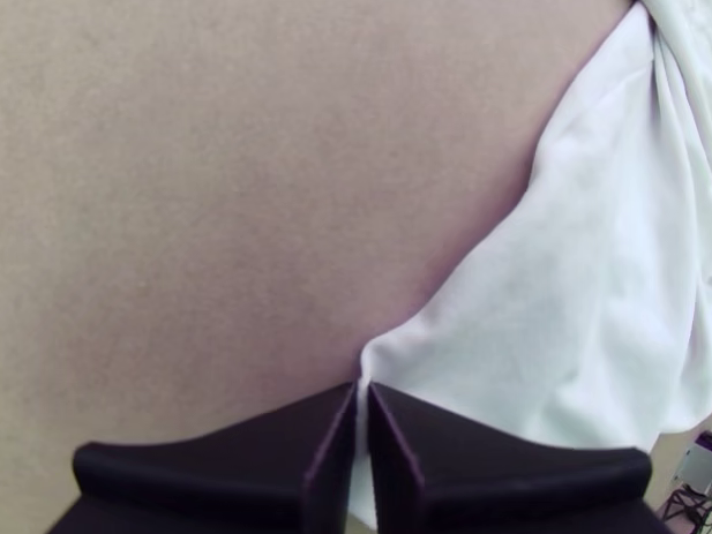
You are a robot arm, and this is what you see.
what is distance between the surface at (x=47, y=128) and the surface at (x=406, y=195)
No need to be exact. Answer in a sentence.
The actual distance between the surface at (x=47, y=128) and the surface at (x=406, y=195) is close to 100 mm.
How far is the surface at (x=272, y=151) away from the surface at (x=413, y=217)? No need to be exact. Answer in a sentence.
The Euclidean distance from the surface at (x=272, y=151) to the surface at (x=413, y=217) measures 45 mm.
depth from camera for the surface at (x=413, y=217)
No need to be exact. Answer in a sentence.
From the lens, the surface at (x=413, y=217) is about 116 mm away.
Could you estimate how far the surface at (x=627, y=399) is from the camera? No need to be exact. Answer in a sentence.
The distance from the camera to the surface at (x=627, y=399) is 147 mm.
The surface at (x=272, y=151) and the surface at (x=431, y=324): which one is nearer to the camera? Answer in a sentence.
Comparing the surface at (x=272, y=151) and the surface at (x=431, y=324), the smaller distance from the camera belongs to the surface at (x=272, y=151).
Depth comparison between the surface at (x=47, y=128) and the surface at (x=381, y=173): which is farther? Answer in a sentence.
Looking at the surface at (x=47, y=128) and the surface at (x=381, y=173), the one further back is the surface at (x=381, y=173).
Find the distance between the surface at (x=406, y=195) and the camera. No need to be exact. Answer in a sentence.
Looking through the camera, the surface at (x=406, y=195) is about 113 mm away.
